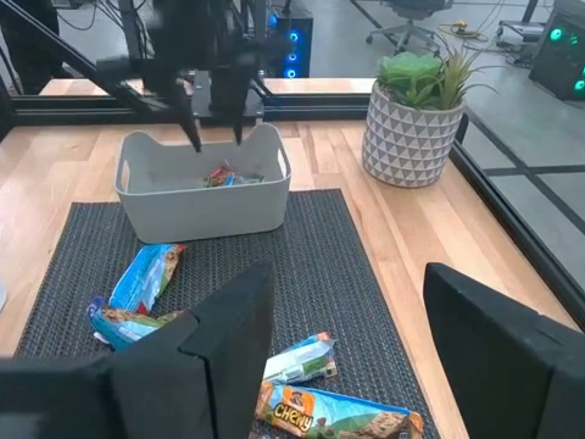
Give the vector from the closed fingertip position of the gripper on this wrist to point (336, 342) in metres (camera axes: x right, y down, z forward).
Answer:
(0.029, 0.102, 0.280)

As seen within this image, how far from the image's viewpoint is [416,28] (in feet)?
12.541

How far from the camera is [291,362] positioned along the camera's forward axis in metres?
0.340

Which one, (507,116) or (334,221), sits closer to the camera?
(334,221)

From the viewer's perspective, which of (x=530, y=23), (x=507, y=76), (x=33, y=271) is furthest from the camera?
(x=530, y=23)

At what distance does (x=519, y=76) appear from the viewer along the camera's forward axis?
3.400 m

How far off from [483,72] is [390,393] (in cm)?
376.6

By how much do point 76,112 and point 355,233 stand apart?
1.678 feet

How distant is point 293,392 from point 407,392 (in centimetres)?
10.7

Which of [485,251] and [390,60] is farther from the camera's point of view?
[390,60]

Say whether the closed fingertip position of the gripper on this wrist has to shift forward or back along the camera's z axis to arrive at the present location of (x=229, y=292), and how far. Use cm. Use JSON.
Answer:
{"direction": "back", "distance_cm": 2.4}

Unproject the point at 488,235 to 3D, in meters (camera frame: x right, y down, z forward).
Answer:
(0.259, 0.022, 0.511)

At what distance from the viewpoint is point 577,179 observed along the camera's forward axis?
219.2cm

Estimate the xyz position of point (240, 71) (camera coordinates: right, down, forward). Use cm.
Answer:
(-4.9, -14.1, 37.9)

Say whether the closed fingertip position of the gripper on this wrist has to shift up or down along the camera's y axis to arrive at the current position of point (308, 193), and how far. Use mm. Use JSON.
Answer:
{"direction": "up", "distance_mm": 55}

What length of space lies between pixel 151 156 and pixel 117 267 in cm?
16.0

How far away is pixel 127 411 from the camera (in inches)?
1.57

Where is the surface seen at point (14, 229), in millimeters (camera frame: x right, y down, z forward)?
(-333, 12, 485)

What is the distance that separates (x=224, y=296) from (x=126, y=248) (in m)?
0.427

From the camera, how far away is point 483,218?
1.760 ft

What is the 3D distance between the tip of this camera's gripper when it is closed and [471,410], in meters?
0.042

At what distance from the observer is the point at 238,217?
1.539 feet

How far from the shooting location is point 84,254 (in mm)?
461

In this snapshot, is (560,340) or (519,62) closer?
(560,340)

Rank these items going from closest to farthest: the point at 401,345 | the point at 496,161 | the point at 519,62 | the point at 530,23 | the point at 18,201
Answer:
the point at 401,345, the point at 18,201, the point at 496,161, the point at 519,62, the point at 530,23

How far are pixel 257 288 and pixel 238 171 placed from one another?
48.7 centimetres

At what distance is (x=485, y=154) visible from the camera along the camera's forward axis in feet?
7.757
